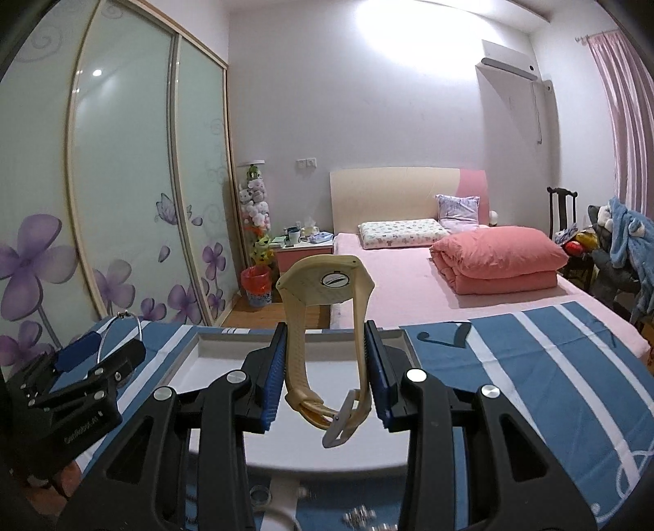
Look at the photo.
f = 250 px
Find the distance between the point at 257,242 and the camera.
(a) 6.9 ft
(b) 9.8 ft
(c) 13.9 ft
a
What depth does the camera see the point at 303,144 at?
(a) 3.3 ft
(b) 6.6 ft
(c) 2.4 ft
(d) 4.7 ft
b
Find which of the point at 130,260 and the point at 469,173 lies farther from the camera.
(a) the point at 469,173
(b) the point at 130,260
a
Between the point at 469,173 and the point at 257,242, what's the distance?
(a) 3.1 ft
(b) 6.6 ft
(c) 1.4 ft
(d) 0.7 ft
b
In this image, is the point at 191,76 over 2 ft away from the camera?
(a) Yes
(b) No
a
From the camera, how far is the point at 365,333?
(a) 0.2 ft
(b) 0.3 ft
b
